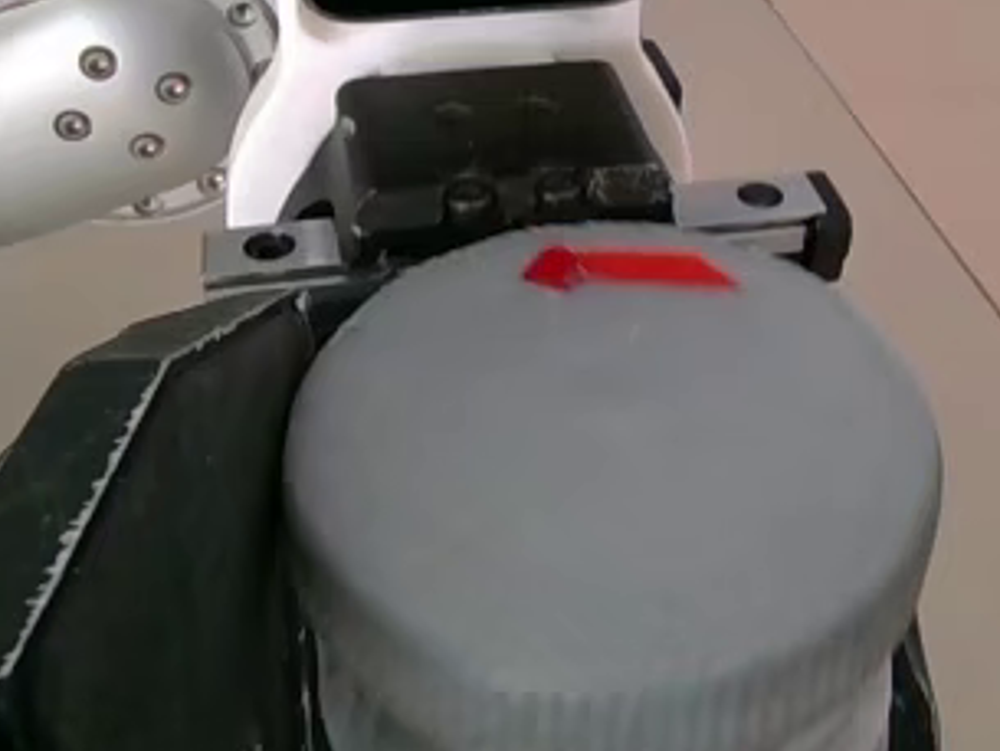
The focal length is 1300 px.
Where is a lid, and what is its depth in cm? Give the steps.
Position in the image: (618, 467)
Opposite edges: (290, 498), (936, 498)
Span in pixels = 936 − 290 = 646 px
Real span ≈ 4.4 cm
Depth = focal length × real span / span in pixels = 1300 × 4.4 / 646 = 8.9 cm
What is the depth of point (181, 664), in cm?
7.0
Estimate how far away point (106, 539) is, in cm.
6.4
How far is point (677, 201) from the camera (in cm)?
14.3
